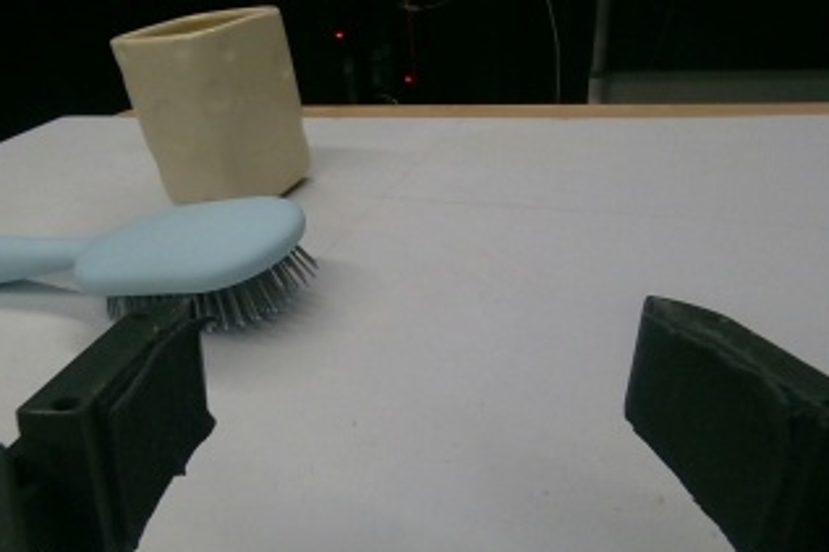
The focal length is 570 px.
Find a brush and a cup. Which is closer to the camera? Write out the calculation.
Brush: at (215, 255), depth ~ 22.6 cm
Cup: at (207, 69), depth ~ 30.0 cm
Comparison: 22.6 < 30.0
Answer: brush
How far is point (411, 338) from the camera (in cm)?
23.0
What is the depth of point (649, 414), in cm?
9.6
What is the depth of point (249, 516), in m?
0.172
